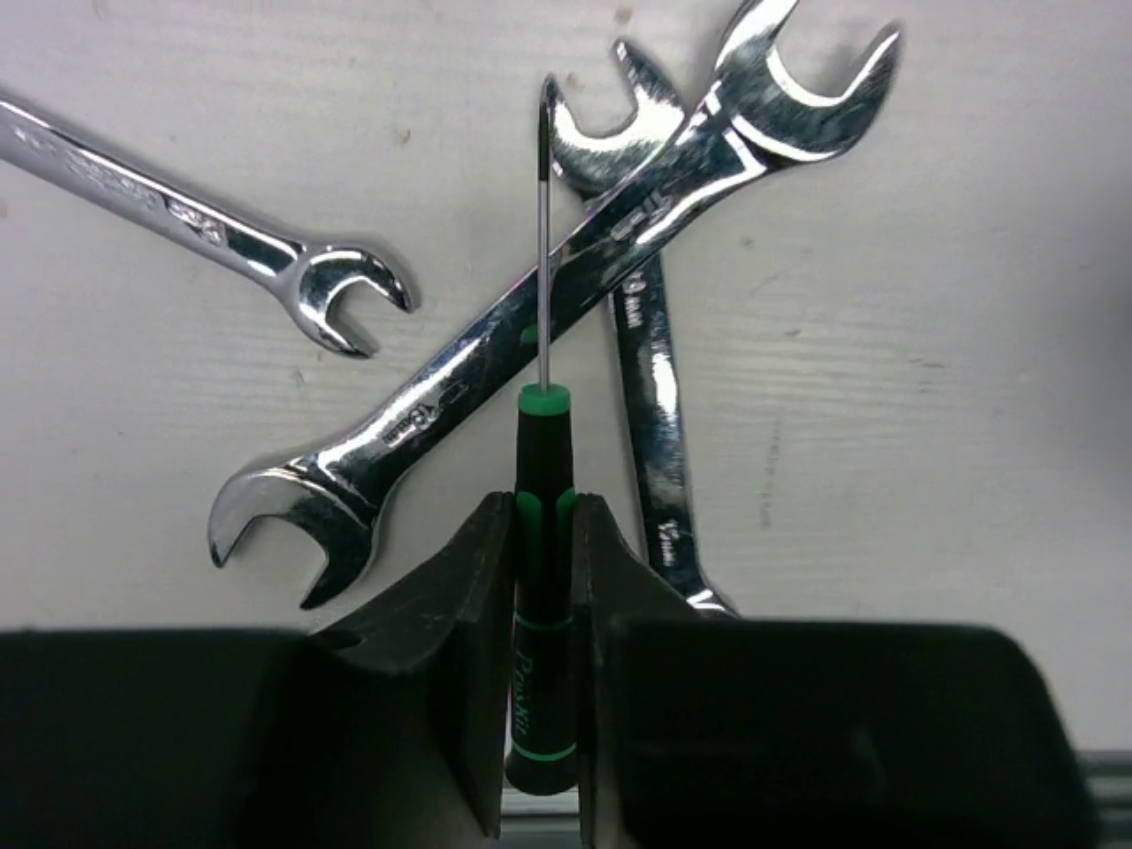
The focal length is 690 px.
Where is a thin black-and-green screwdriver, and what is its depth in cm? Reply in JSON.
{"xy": [543, 750], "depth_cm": 14.3}
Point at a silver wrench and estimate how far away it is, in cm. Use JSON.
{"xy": [591, 163], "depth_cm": 14.2}
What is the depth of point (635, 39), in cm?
13.7
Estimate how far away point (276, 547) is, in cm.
16.9
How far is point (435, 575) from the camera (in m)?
0.098
